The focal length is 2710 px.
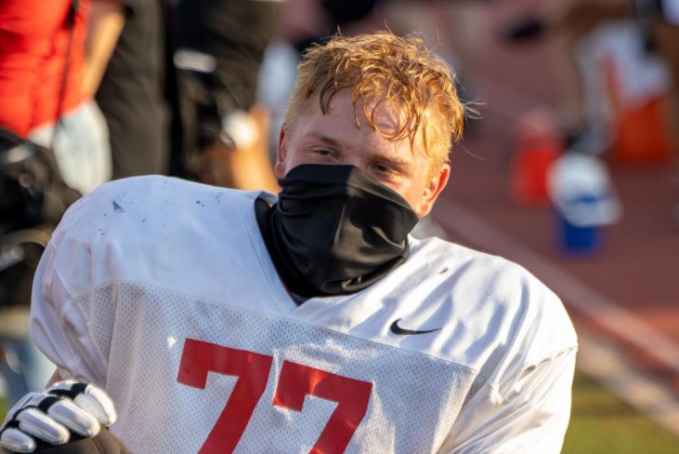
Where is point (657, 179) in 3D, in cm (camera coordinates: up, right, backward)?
(30, 196, -1676)

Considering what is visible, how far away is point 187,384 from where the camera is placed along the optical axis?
390 centimetres

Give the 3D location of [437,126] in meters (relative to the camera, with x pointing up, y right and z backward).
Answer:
(0.15, 0.15, -4.14)

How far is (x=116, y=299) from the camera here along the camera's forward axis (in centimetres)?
399

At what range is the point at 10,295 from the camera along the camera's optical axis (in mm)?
5922

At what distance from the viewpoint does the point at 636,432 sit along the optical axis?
9.40 meters

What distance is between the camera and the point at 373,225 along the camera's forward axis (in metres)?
3.98

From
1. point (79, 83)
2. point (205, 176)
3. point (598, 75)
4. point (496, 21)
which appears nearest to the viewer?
point (79, 83)

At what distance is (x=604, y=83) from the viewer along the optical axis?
57.2 ft

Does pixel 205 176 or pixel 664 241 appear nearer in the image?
pixel 205 176

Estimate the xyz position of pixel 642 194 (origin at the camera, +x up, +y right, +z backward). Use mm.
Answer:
(190, 1792, -16053)

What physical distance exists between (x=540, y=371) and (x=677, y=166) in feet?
37.8

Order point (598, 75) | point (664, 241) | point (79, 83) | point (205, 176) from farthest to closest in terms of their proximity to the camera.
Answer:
point (598, 75)
point (664, 241)
point (205, 176)
point (79, 83)

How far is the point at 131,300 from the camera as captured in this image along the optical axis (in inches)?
156

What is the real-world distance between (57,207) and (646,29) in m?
9.28

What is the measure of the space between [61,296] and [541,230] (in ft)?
35.6

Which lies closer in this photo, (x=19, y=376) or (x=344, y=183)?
(x=344, y=183)

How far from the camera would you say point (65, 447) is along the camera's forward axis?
3.62 m

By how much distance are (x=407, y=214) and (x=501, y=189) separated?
1273 centimetres

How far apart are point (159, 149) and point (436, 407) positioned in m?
3.49

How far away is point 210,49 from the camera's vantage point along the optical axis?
9.04 meters

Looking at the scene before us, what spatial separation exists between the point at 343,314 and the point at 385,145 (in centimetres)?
27

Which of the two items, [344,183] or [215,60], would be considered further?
[215,60]
